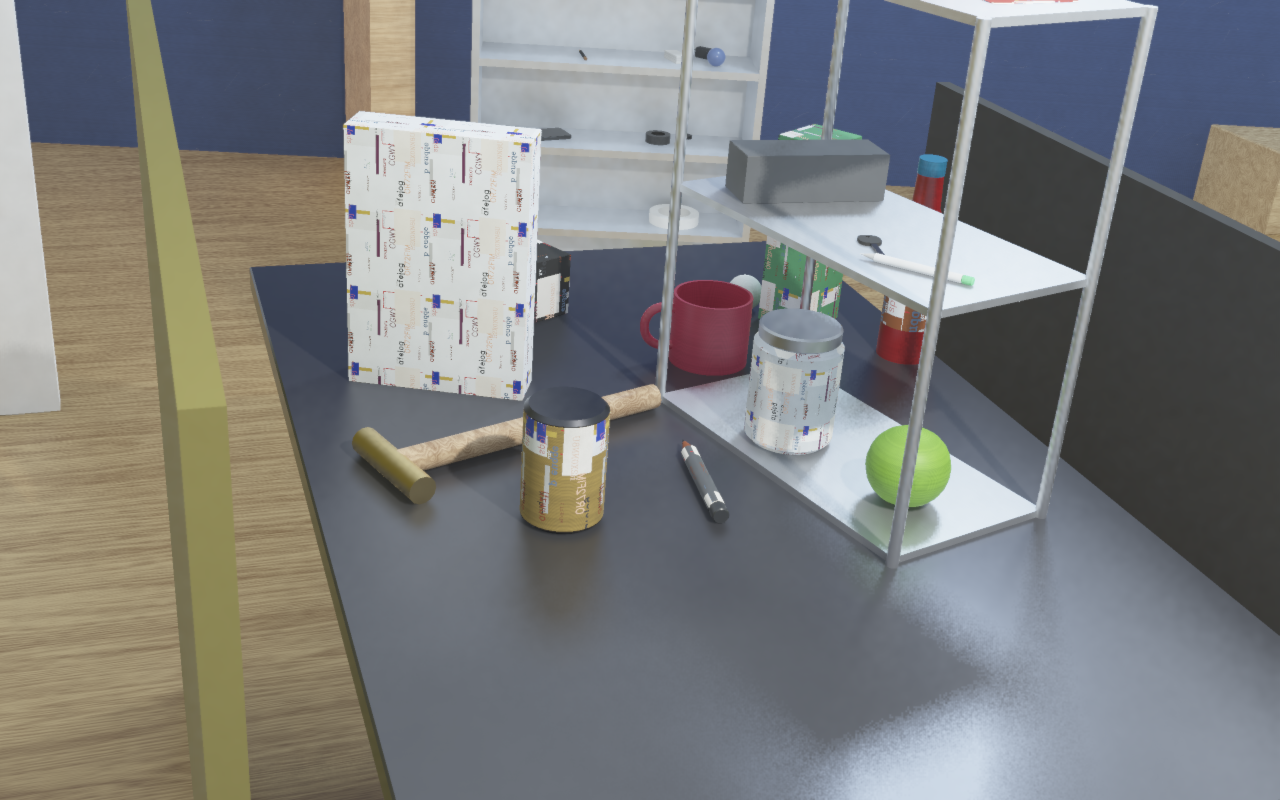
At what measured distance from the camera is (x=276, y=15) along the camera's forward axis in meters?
4.11

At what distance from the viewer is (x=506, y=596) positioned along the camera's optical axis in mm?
1157

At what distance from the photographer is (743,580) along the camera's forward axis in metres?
1.20

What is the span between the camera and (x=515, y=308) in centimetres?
143.7

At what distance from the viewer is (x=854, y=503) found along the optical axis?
1.32m

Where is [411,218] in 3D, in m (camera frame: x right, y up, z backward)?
(-0.223, 0.177, -1.410)

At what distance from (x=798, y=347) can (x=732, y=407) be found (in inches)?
6.21

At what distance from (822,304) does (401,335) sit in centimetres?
51.9

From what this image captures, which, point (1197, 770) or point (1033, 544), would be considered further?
point (1033, 544)

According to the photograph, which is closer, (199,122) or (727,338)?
(727,338)

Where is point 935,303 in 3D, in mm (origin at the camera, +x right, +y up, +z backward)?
(231, 75, -1131)

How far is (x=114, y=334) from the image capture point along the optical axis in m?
3.05

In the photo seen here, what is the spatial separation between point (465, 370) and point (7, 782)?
86.9 cm

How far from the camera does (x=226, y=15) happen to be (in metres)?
4.10

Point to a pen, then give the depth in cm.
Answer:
(918,267), 121.3 cm

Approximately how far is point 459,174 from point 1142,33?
2.047ft

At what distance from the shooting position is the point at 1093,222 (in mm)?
1678

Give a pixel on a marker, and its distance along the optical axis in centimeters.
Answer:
[704, 483], 131.9 centimeters
